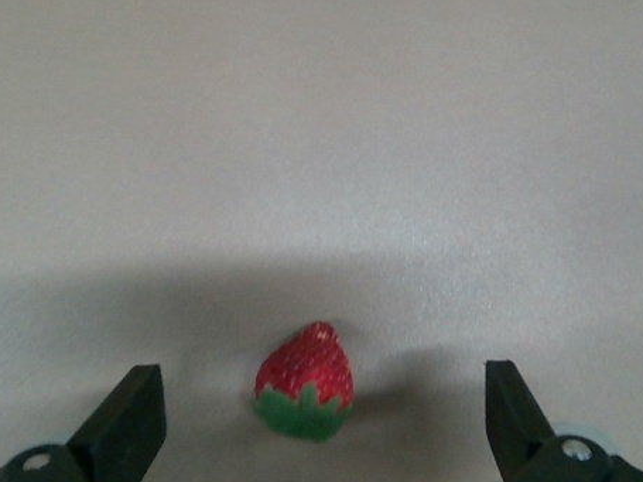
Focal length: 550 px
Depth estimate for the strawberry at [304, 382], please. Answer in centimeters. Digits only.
16.7
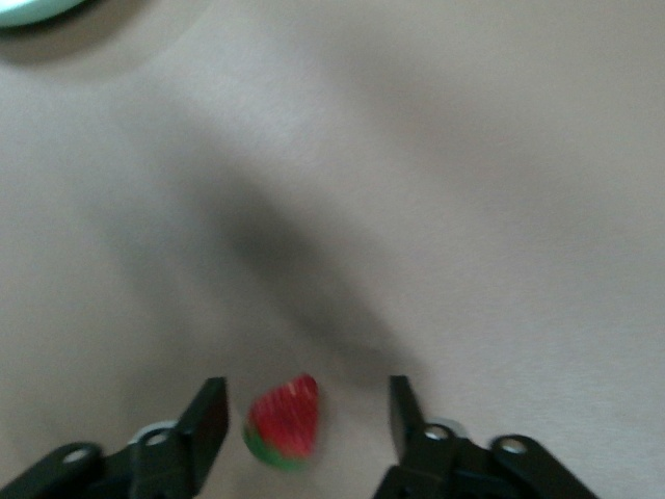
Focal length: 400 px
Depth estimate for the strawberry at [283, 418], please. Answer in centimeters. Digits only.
16.1
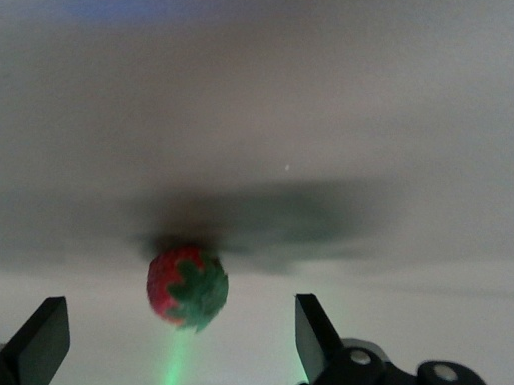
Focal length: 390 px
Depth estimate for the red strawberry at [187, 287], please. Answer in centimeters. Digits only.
15.2
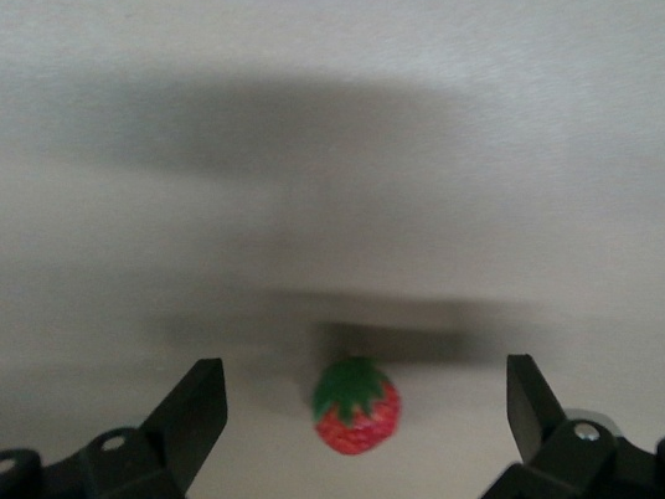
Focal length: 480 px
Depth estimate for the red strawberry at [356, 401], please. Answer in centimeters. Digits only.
16.9
